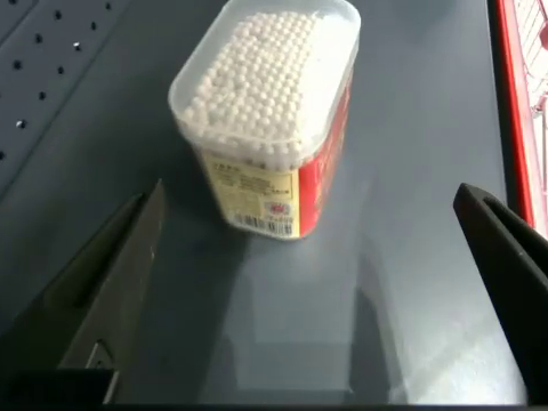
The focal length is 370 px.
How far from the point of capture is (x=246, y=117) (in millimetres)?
135

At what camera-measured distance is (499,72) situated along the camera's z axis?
23.5 centimetres

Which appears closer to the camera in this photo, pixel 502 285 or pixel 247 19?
pixel 502 285

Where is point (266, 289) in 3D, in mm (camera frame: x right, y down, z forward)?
(-4, 41, 185)

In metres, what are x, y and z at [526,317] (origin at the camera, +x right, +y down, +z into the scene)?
(0.064, 0.029, 0.092)

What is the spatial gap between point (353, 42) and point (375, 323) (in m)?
0.12

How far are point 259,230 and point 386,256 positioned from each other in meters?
0.07

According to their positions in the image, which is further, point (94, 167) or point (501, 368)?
point (94, 167)

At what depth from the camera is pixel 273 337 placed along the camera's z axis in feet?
0.57

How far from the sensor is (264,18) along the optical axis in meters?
0.15

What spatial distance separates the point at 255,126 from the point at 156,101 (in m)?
0.15

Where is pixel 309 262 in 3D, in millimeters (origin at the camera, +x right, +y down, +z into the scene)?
(18, 28, 188)

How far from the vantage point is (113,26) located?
12.06 inches

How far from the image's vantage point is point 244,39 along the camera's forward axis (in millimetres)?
149

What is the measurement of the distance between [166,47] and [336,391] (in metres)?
0.26

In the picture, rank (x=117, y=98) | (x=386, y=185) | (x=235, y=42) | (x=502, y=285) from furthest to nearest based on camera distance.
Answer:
1. (x=117, y=98)
2. (x=386, y=185)
3. (x=235, y=42)
4. (x=502, y=285)

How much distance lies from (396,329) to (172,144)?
0.17 m

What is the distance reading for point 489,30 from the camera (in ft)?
0.81

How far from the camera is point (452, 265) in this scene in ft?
0.59

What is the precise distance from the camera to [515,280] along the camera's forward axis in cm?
9.7

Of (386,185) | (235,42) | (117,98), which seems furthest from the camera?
(117,98)

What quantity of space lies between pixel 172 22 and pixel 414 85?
197 mm

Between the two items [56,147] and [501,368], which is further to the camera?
[56,147]
